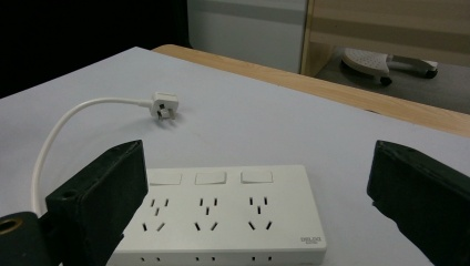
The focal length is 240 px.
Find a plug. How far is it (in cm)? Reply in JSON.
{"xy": [163, 108], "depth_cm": 33.3}
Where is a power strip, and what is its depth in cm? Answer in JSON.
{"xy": [227, 215], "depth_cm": 20.0}
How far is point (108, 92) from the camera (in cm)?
43.0
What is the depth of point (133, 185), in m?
0.081
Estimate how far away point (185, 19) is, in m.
1.430
